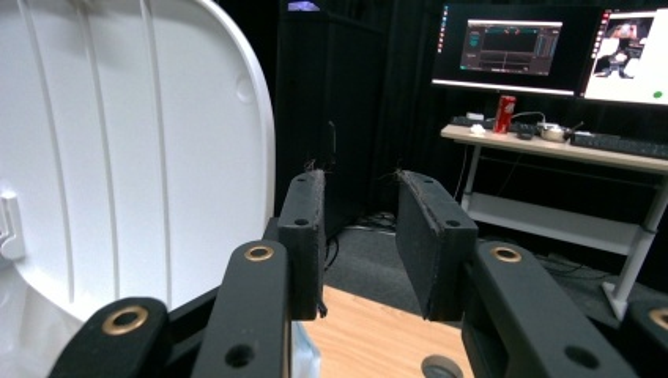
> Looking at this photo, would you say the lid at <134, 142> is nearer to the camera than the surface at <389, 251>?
Yep.
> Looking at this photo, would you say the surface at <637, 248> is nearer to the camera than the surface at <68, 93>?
Nope.
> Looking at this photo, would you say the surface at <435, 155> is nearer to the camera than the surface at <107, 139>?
Nope.
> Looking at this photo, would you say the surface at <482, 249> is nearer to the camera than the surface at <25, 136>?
Yep.
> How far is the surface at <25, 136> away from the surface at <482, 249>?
Around 23.0 centimetres.
